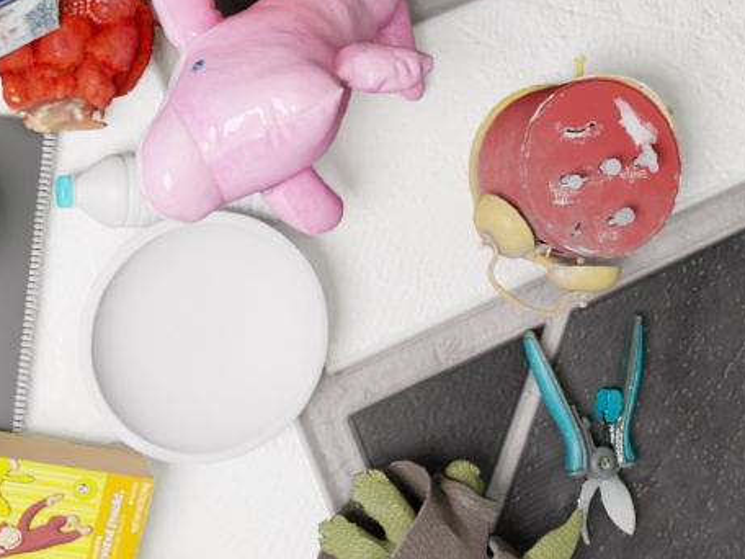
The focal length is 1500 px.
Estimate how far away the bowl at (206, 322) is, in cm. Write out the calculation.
Opposite edges: (214, 213), (214, 462)
Physical size: about 14.6 cm
Size in pixels = 462 - 213 = 249 px
Depth = focal length * physical size / size in pixels = 1500 * 14.6 / 249 = 88.0 cm
